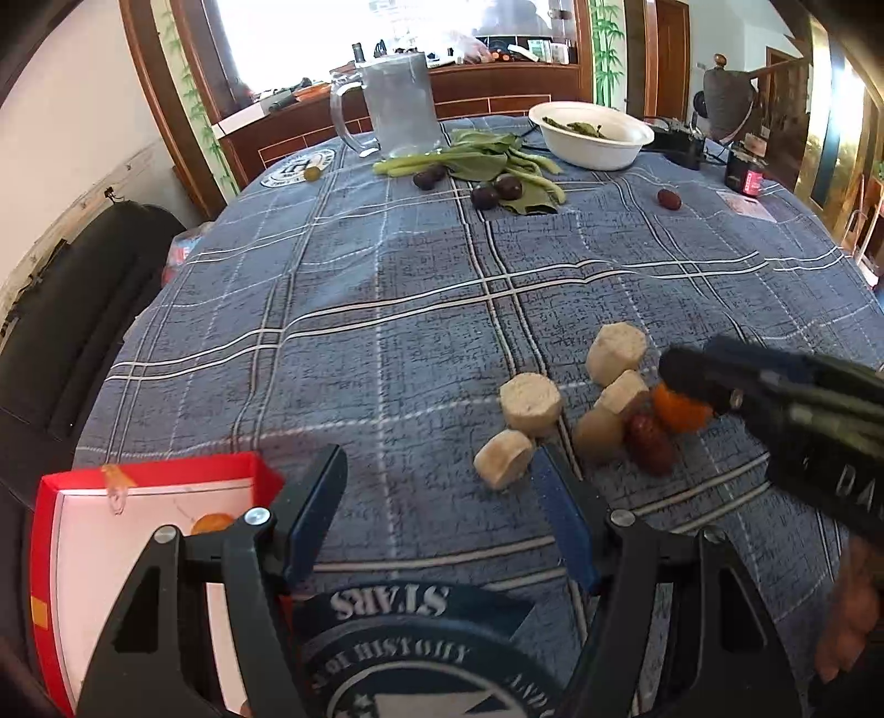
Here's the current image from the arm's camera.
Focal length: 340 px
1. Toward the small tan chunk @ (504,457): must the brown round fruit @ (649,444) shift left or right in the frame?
left
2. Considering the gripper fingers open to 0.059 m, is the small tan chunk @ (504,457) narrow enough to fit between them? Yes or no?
yes
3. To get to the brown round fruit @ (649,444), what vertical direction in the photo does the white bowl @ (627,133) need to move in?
down
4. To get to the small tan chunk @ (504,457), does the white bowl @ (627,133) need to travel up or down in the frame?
down
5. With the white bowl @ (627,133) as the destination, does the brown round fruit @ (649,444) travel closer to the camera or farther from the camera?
farther
